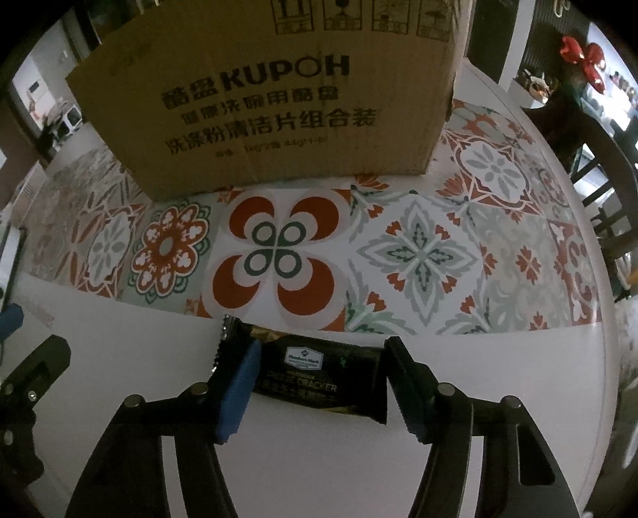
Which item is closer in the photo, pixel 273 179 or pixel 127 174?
pixel 273 179

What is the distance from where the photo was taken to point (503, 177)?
16.5 centimetres

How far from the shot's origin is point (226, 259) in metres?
0.150

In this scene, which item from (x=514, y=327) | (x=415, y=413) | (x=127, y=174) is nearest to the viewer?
(x=415, y=413)

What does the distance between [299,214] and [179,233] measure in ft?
0.306

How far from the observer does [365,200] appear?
160 millimetres

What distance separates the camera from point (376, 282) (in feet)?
0.450

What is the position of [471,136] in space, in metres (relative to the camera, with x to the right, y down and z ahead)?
(0.151, -0.141, 0.188)

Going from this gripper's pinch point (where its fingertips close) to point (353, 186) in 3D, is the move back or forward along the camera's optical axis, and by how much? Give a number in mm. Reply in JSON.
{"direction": "forward", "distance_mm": 36}

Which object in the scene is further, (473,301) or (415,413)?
(473,301)

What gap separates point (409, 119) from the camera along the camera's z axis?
11.5 cm

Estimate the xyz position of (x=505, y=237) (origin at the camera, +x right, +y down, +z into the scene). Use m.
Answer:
(0.134, -0.027, 0.142)

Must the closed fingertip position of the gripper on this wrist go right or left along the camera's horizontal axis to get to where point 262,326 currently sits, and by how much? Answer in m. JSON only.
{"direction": "left", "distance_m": 0.034}

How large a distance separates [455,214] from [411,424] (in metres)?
0.139

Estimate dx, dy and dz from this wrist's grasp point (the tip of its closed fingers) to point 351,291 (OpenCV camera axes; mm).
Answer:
(15, -27, 7)

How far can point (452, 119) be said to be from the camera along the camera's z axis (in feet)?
0.656

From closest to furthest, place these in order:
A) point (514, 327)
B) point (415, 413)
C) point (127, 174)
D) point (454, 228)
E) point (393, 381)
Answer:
1. point (415, 413)
2. point (393, 381)
3. point (514, 327)
4. point (454, 228)
5. point (127, 174)

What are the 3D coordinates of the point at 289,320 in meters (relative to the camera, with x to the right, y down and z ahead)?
(-0.018, 0.025, 0.132)

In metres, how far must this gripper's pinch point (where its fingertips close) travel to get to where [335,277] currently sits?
0.037

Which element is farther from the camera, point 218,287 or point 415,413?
point 218,287

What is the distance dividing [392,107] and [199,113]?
107mm

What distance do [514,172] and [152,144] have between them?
302 millimetres

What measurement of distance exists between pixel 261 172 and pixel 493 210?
175 millimetres

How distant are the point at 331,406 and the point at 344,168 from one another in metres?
0.145

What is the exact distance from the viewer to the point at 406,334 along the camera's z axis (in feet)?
0.408

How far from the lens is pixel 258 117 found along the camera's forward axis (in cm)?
11.3

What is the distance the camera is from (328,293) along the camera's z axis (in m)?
0.137
